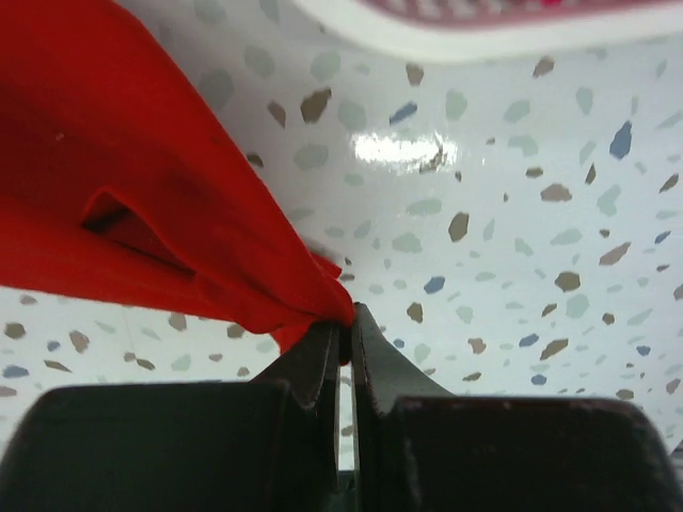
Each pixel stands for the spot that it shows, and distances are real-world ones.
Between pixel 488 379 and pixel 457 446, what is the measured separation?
0.342m

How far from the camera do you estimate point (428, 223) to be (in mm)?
259

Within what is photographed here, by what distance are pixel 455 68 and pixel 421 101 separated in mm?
23

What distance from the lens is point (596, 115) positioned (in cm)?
23.0

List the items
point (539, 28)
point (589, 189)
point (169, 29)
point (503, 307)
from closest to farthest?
point (539, 28), point (169, 29), point (589, 189), point (503, 307)

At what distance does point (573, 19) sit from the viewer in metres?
0.125

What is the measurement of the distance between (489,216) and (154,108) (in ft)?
0.631

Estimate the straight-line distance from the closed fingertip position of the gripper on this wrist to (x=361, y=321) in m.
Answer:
0.027

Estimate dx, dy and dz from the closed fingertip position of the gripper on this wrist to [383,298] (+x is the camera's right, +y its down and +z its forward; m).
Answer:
(0.024, 0.006, 0.139)

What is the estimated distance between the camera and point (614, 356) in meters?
0.344

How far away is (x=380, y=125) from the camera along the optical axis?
0.733 feet

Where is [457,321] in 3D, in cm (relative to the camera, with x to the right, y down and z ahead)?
(7.8, 4.3, 30.7)

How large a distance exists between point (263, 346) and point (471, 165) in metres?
0.187

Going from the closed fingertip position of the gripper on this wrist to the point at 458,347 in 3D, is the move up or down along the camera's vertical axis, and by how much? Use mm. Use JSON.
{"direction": "down", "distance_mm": 47}

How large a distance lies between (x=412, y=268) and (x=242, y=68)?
154mm

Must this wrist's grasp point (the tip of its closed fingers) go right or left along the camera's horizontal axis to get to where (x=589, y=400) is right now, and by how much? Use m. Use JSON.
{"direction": "right", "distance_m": 0.021}

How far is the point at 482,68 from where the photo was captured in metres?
0.211

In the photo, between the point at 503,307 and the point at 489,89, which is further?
the point at 503,307

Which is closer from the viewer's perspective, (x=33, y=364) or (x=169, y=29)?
(x=169, y=29)

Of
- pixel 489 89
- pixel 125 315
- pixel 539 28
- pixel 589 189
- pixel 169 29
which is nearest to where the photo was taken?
pixel 539 28

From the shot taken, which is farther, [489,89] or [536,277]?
[536,277]

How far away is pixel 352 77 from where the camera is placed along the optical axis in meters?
0.209

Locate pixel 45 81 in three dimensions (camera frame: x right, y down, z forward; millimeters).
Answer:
(-138, -82, 187)

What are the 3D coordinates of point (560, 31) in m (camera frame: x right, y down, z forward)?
(0.064, -0.070, 0.125)

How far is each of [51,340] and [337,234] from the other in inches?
8.35

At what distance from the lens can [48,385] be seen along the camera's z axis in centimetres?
30.9

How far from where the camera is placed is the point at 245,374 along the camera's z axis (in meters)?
0.319
